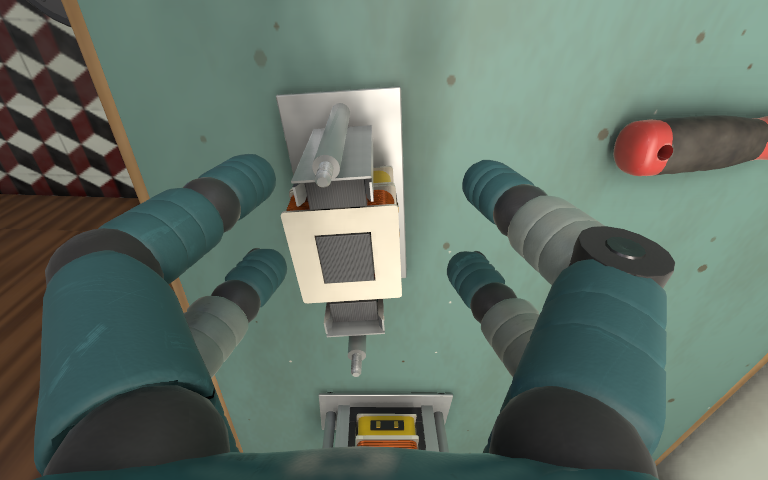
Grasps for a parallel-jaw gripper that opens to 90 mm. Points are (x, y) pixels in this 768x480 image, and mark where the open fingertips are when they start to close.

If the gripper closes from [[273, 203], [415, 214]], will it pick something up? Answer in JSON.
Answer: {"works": true}

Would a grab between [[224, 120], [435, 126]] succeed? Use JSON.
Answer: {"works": false, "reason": "off_balance"}

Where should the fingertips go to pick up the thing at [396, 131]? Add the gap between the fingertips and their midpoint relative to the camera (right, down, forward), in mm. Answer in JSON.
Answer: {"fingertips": [[282, 231], [415, 223]], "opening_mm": 81, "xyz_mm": [-21, -8, 214]}

